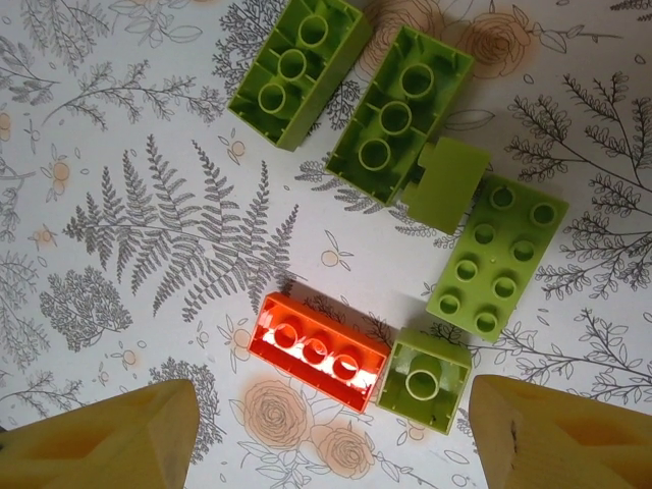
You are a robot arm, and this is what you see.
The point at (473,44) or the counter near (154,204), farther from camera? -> The counter near (154,204).
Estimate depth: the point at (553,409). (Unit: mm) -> 72 mm.
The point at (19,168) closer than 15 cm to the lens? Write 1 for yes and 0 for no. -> 0
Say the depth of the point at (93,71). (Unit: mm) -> 228 mm.
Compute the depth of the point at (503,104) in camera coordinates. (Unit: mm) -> 163 mm.
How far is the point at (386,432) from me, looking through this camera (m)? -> 0.192 m.
